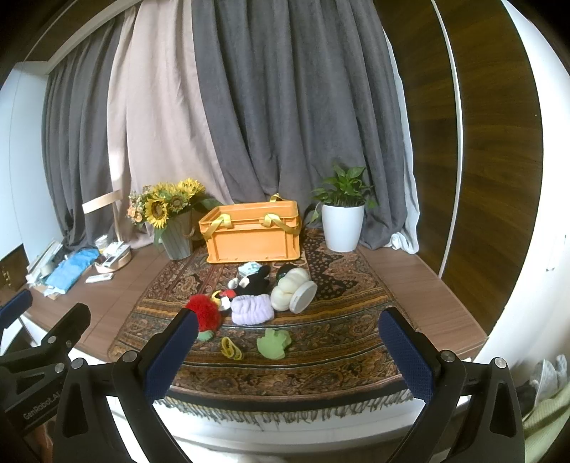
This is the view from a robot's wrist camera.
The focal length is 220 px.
Which object, the orange crate at (251, 237) or the rug at (338, 285), has more distance to the camera? -> the orange crate
The surface at (442, 294) vs the surface at (355, 87), which is nearer the lens? -> the surface at (442, 294)
Camera distance of the surface at (451, 338)? Spell it out. -> thirty-three centimetres
What is the distance between the surface at (355, 87) and the rug at (338, 285), measured point to point? Spell it out. -> sixty centimetres
What's the range from the camera to the surface at (180, 240)? Spell it out. -> sixty-eight centimetres
How much distance lies between the orange crate at (251, 237) and the surface at (442, 294), point to point? Spell it out. -> fifty-five centimetres
In this picture, how far from the camera is the surface at (469, 166)? Spell it out. -> thirty-six centimetres
